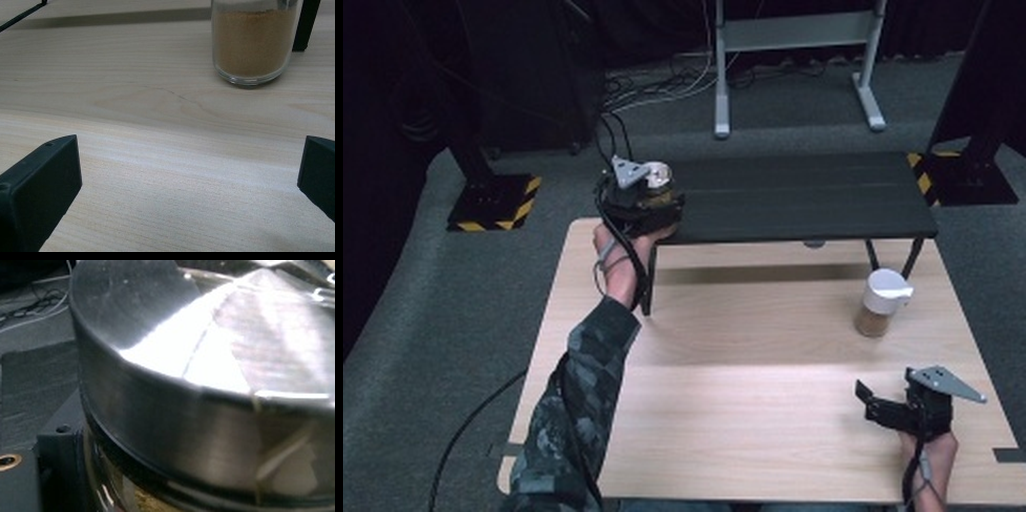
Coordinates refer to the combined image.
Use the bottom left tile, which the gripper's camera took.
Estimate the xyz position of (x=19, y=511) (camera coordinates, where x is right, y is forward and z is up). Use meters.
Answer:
(-0.026, 0.061, -0.022)

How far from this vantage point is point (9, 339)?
5.694ft

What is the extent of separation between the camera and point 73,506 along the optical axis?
0.082 m

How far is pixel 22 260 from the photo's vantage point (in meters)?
1.859

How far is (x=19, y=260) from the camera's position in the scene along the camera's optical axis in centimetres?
185.7

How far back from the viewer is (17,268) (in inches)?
74.70

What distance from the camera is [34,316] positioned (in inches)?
73.91

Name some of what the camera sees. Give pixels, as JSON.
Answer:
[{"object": "jar", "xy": [261, 385]}]

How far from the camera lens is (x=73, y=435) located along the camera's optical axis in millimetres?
78

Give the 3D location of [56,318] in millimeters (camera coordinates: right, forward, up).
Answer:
(-612, 1859, 377)

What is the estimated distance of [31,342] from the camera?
170.9 cm
